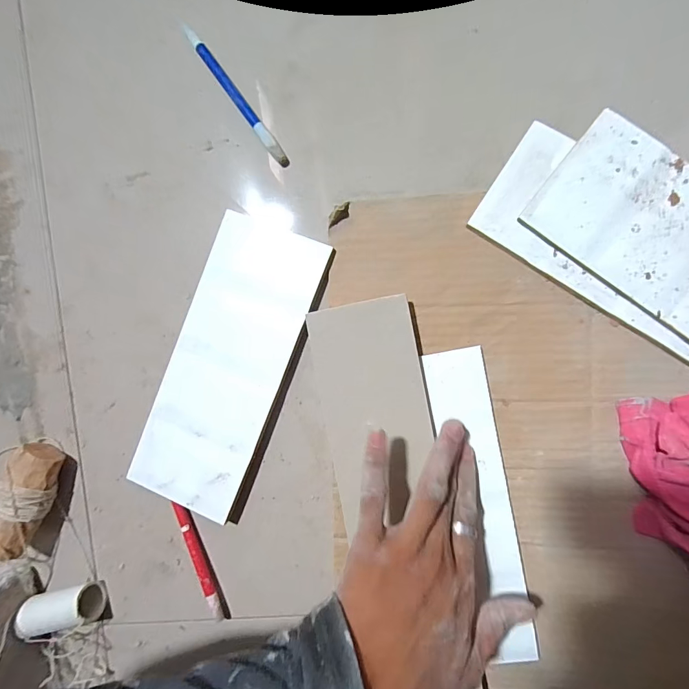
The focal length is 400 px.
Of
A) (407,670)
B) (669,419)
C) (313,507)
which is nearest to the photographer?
(407,670)

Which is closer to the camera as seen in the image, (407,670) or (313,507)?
(407,670)

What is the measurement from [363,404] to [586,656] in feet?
0.89

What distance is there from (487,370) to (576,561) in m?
0.17

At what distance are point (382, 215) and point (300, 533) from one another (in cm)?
28.2

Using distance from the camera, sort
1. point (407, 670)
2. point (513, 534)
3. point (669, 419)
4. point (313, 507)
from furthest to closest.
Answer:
point (313, 507) > point (513, 534) > point (669, 419) > point (407, 670)

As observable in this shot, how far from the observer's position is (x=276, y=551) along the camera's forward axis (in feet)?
1.16

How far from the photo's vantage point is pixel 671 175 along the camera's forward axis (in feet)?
0.94

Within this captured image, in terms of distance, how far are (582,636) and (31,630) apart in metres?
0.47

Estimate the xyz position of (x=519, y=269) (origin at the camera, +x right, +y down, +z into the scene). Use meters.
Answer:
(0.139, -0.059, 0.316)

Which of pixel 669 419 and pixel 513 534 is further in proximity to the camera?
pixel 513 534

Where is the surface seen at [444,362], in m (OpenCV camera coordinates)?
(0.080, 0.015, 0.318)

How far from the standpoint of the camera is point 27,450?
0.35 metres

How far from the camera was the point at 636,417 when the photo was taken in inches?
11.66

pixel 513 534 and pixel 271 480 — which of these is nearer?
pixel 513 534

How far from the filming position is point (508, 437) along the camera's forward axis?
0.32 m

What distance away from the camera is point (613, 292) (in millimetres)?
300

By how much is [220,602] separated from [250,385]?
196 mm

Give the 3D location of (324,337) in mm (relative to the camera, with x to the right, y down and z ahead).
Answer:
(-17, -6, 323)

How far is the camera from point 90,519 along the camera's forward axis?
37.1 cm

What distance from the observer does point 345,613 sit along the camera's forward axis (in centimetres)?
23.3

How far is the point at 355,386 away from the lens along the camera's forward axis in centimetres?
32.0

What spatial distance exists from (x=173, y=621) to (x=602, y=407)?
415 mm
